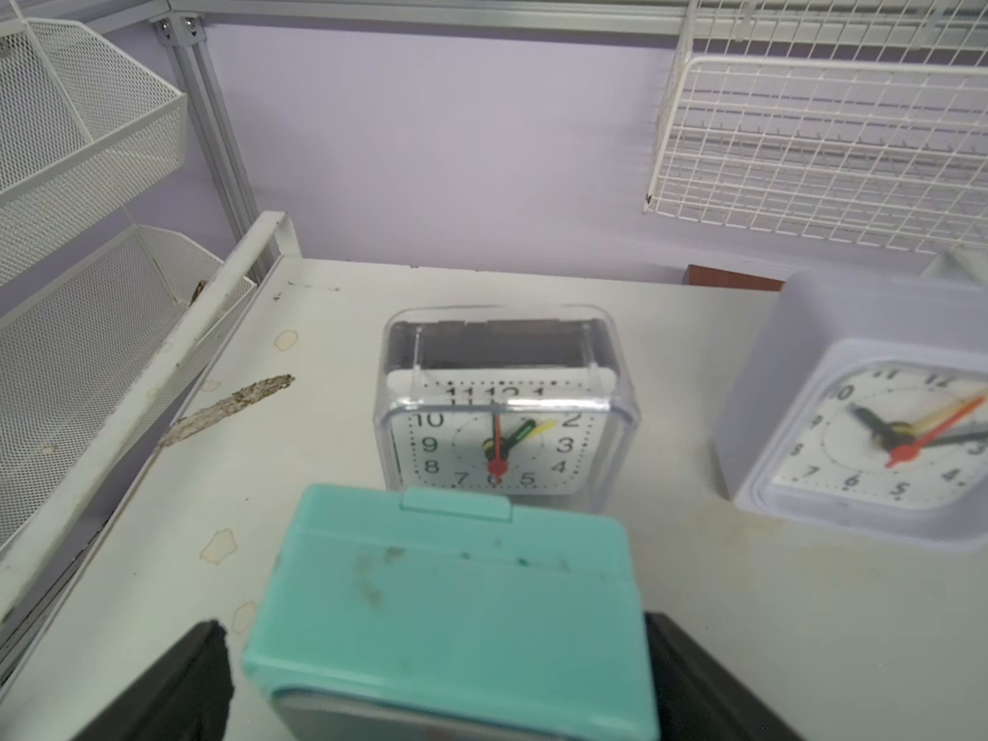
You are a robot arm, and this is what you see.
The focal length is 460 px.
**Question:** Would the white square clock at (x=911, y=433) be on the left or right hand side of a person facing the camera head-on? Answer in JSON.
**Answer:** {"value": "left"}

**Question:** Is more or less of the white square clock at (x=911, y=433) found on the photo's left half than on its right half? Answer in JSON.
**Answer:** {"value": "less"}

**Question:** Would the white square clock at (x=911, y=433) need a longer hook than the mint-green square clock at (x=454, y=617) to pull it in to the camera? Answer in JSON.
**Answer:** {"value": "yes"}

